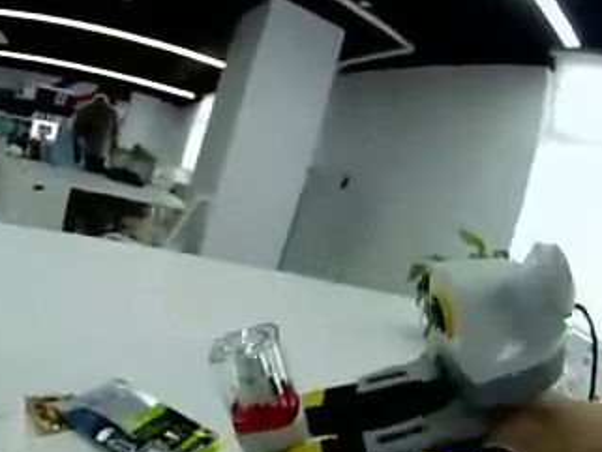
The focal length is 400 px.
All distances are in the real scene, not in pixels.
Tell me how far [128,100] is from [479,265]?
6.286m

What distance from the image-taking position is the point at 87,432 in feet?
1.024

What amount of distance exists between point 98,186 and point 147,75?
13.465ft

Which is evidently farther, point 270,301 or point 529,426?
point 270,301

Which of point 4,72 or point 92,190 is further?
point 4,72

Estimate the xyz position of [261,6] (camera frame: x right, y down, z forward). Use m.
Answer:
(-0.241, -1.886, 3.028)

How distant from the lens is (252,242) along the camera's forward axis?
3.253m

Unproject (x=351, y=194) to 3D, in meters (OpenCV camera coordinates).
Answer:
(0.487, -0.308, 3.781)

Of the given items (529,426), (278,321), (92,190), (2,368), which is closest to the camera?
(529,426)

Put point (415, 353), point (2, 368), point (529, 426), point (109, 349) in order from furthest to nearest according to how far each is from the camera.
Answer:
point (415, 353)
point (109, 349)
point (2, 368)
point (529, 426)

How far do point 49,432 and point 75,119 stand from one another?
405.7 cm

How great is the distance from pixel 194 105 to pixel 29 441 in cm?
618.1

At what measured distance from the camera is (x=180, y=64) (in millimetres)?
5483

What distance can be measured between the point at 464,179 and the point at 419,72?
1.197m

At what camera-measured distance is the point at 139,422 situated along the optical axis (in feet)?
1.201

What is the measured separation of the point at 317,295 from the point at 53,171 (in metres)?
2.283

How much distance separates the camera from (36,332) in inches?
18.03

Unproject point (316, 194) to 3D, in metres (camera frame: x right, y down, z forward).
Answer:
(0.162, -0.336, 4.184)

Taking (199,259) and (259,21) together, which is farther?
(259,21)

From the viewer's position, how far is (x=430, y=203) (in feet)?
10.052

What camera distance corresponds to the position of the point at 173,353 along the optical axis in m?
0.562

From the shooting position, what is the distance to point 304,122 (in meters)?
3.251

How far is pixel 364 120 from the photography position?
12.663ft
